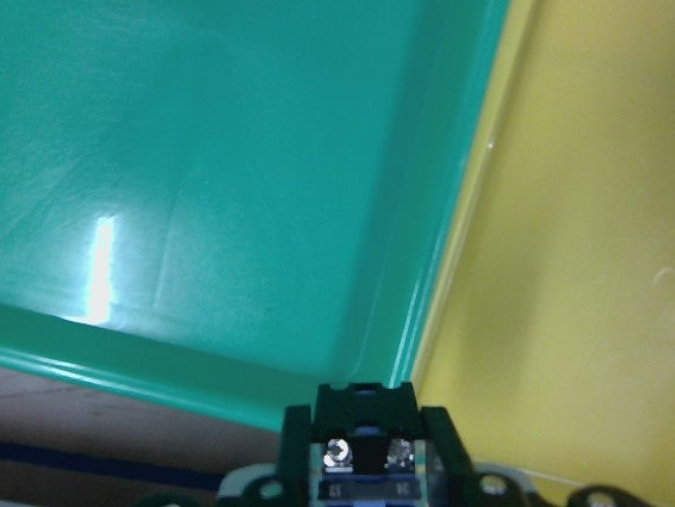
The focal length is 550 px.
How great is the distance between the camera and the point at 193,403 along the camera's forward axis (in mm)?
251

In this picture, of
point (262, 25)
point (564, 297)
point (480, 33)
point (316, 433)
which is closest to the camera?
point (316, 433)

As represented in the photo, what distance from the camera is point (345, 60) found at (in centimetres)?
25.9

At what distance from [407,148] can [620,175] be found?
10.7 cm

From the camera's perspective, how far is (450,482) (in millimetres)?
121

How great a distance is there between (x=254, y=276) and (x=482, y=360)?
123 mm

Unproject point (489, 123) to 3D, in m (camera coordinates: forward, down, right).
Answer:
(0.242, -0.057, 0.066)

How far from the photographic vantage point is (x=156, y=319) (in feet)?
0.889

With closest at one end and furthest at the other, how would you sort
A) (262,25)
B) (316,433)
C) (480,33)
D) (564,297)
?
(316,433), (480,33), (262,25), (564,297)

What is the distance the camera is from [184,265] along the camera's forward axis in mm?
268

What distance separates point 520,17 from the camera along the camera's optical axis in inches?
9.24

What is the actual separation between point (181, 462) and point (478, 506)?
218 millimetres

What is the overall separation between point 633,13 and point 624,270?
12.4cm

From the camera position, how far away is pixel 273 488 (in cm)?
11.3

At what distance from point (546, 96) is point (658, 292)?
0.115 m

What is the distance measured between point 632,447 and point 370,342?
154 mm

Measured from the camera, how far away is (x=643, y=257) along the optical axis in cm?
28.1

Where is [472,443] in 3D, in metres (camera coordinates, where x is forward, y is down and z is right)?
(0.291, 0.098, 0.070)

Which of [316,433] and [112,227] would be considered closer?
[316,433]

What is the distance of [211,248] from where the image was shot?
26.8 cm

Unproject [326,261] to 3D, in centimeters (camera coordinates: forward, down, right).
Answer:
(27.0, 0.4, -0.6)

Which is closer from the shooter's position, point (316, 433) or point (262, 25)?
point (316, 433)

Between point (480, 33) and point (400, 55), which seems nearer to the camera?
point (480, 33)
